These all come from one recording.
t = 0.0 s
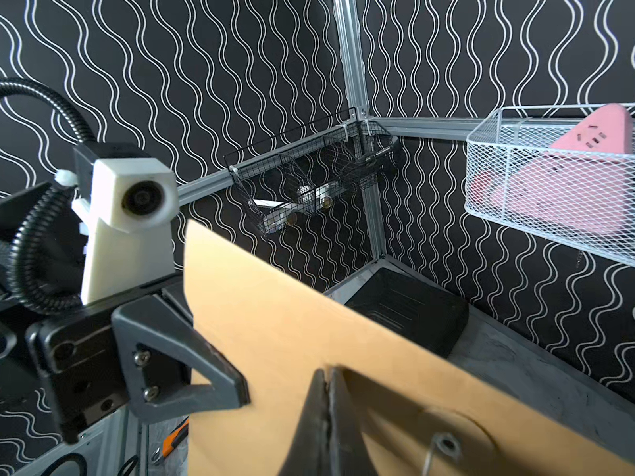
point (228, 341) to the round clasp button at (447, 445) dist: 9.3 cm.
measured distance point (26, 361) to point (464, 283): 74.1 cm.
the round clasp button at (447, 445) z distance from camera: 8.2 cm.
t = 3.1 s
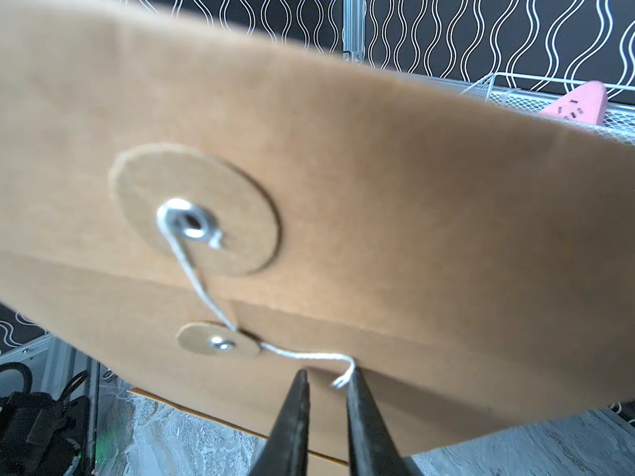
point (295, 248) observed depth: 6.1 cm.
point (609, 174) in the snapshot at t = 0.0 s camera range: 25.7 cm.
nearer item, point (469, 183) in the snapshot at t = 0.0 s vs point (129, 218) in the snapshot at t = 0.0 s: Point (129, 218) in the snapshot at t = 0.0 s.
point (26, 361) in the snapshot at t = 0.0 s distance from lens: 21.0 cm.
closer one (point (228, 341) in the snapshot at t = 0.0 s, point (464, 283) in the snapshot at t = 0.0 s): Point (228, 341) in the snapshot at t = 0.0 s.
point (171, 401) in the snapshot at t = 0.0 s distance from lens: 14.6 cm.
